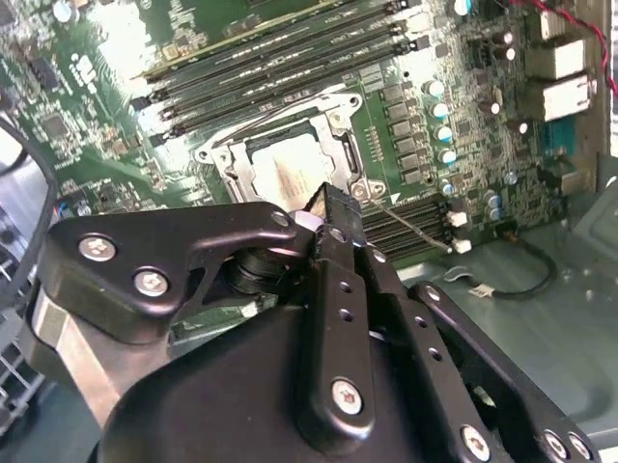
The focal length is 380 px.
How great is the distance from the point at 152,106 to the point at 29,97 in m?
0.070

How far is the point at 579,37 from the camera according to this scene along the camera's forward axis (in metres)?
0.187

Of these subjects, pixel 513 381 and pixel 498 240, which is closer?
pixel 513 381

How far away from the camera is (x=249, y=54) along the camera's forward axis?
20.7cm

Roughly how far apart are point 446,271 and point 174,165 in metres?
0.190

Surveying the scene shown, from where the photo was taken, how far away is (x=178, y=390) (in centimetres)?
5.8

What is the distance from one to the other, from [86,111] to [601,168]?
29.2cm

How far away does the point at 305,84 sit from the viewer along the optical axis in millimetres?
215

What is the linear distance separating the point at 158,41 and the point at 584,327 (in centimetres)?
26.2

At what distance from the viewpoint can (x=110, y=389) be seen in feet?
0.204

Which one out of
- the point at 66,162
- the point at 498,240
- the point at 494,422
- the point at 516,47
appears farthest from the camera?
the point at 498,240

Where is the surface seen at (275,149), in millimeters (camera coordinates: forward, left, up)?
(224, 19, 46)

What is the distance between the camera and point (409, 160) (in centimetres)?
23.1

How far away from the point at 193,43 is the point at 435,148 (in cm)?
15.2

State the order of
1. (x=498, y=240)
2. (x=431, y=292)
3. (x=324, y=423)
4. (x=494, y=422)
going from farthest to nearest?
1. (x=498, y=240)
2. (x=431, y=292)
3. (x=494, y=422)
4. (x=324, y=423)

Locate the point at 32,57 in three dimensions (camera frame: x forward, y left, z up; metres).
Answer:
(0.206, 0.150, 0.094)

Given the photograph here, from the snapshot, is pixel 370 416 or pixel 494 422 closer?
pixel 370 416

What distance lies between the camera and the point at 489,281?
235 mm

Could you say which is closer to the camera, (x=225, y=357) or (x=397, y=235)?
(x=225, y=357)

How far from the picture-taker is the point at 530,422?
83 millimetres

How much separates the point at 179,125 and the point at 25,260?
0.358ft

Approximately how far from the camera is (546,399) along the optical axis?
0.308 ft

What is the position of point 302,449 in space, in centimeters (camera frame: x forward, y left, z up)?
(5.9, 0.1, -3.5)
